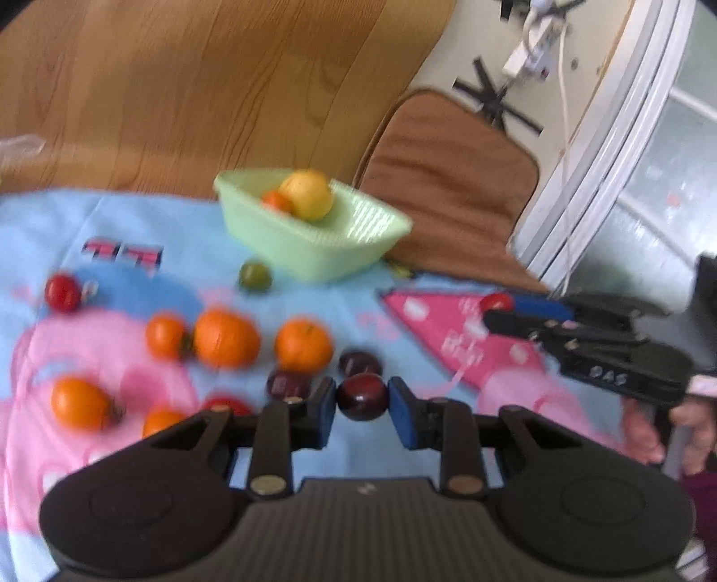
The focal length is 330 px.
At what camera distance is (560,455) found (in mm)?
62

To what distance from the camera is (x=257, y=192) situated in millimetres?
345

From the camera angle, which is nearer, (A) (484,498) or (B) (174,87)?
(A) (484,498)

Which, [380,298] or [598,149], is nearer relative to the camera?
[380,298]

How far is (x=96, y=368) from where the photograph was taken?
14.4 cm

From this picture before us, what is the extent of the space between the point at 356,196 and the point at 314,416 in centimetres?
34.1

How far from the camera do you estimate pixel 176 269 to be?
0.24 meters

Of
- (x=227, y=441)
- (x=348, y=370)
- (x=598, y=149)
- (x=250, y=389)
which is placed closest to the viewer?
(x=227, y=441)

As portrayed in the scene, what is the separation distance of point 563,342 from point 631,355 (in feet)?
0.14

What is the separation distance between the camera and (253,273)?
9.50 inches

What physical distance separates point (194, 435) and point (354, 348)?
5.66 inches

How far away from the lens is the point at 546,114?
492 millimetres

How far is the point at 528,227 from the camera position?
0.67 metres

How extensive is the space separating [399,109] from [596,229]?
17.69 inches

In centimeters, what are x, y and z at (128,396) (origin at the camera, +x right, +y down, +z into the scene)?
(-13.0, 4.8, 14.4)

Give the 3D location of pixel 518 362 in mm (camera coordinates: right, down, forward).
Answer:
(159, 57, 320)

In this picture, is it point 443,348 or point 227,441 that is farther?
point 443,348

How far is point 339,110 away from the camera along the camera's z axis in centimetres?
38.7

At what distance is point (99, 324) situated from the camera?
16.5cm

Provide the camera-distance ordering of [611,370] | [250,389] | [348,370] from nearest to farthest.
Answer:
[611,370] < [250,389] < [348,370]

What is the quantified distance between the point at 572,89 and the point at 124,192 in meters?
0.78

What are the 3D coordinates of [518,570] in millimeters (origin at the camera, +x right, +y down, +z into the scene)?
(23, 40, 35)

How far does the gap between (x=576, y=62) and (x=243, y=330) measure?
2.405ft
